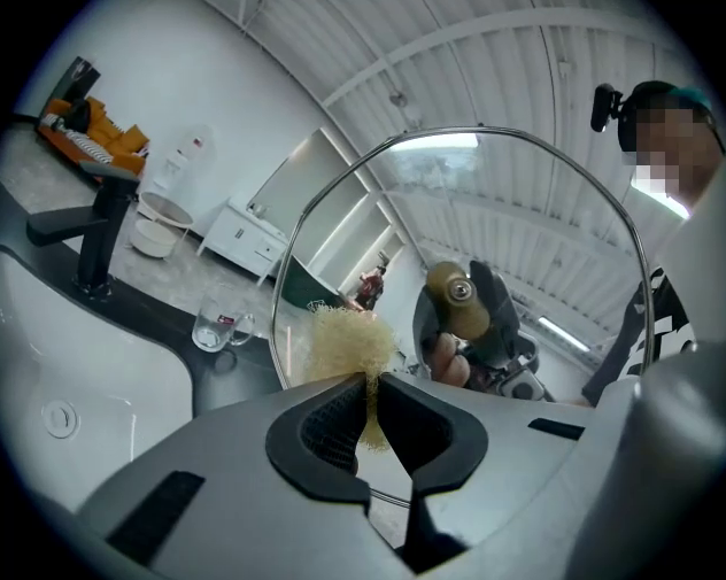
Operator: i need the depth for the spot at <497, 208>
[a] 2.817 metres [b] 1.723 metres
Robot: [b] 1.723 metres
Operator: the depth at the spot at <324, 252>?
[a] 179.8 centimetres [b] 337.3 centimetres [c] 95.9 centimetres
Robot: [b] 337.3 centimetres
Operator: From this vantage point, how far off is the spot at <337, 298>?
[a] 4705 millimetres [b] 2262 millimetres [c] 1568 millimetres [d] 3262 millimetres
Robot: [d] 3262 millimetres
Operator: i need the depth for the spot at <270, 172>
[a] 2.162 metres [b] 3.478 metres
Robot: [a] 2.162 metres
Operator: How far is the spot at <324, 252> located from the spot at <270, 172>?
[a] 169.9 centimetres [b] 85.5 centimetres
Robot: [a] 169.9 centimetres
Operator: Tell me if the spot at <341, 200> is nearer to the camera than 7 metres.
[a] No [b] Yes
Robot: [b] Yes
